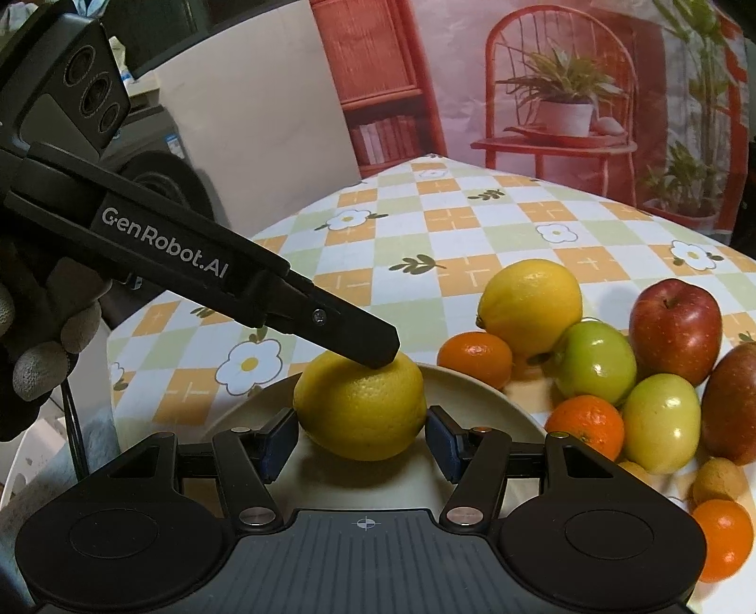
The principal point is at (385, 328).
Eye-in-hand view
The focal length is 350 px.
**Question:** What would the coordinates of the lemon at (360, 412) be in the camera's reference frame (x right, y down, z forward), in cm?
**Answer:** (-0.1, 2.9, 12.2)

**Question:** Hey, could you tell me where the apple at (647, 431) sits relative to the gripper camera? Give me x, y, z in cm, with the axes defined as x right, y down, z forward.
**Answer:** (12.3, 4.4, 11.1)

